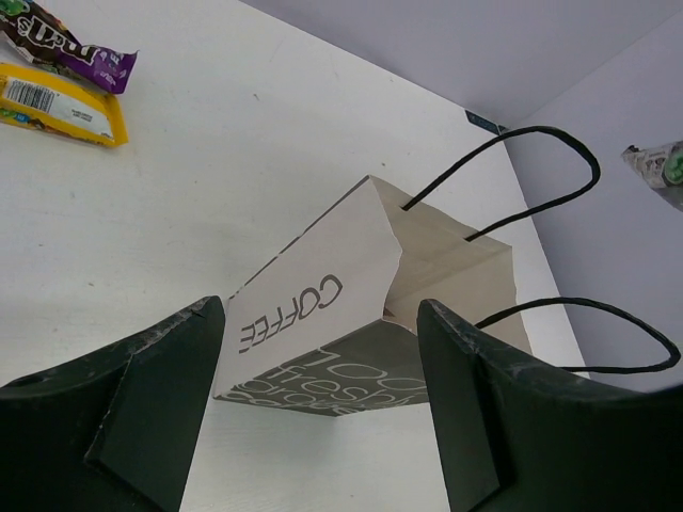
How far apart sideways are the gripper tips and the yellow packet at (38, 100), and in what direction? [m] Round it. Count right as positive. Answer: -0.24
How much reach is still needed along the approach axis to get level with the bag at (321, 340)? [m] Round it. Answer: 0.03
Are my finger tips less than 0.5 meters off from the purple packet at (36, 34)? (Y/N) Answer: Y
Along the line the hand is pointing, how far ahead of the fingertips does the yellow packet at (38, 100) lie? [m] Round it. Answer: 0.23
